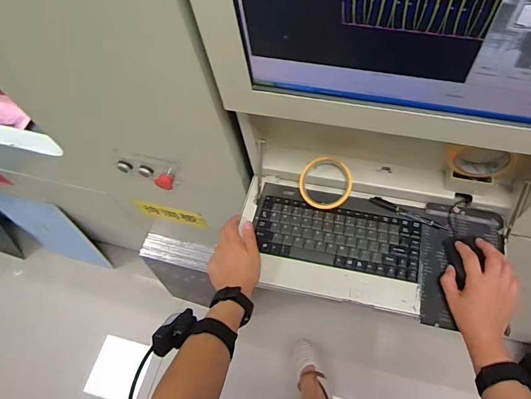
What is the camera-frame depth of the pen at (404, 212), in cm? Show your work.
Edges: (370, 198), (448, 231)
Actual size parallel to the image plane ≈ 14.4 cm
Apparent size = √((448 - 370)² + (231 - 198)²) = 85 px
Focal length ≈ 380 px
Distance = focal length × actual size / apparent size = 380 × 14.4 / 85 = 64.4 cm
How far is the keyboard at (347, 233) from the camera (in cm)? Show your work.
Edges: (253, 216), (420, 248)
Actual size parallel to the image plane ≈ 28.8 cm
Apparent size = √((420 - 253)² + (248 - 216)²) = 170 px
Distance = focal length × actual size / apparent size = 380 × 28.8 / 170 = 64.4 cm
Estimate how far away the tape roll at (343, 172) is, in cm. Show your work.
Edges: (298, 183), (352, 183)
Actual size parallel to the image plane ≈ 9.5 cm
Apparent size = 352 - 298 = 54 px
Distance = focal length × actual size / apparent size = 380 × 9.5 / 54 = 66.9 cm
